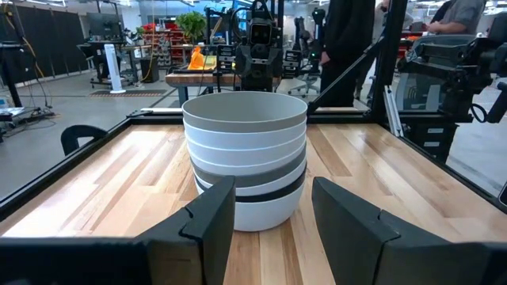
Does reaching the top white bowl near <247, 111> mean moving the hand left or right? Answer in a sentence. Aligning the TCP with the top white bowl near <247, 111> requires a shift to the left.
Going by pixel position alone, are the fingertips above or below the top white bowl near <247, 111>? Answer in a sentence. In the photo, the fingertips are below the top white bowl near <247, 111>.
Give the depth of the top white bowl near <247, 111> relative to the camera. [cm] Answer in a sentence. The top white bowl near <247, 111> is at a depth of 39.5 centimetres.
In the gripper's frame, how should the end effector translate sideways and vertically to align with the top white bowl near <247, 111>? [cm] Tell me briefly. Move the gripper 2.3 centimetres left and 3.1 centimetres down.
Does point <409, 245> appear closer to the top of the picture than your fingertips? No.
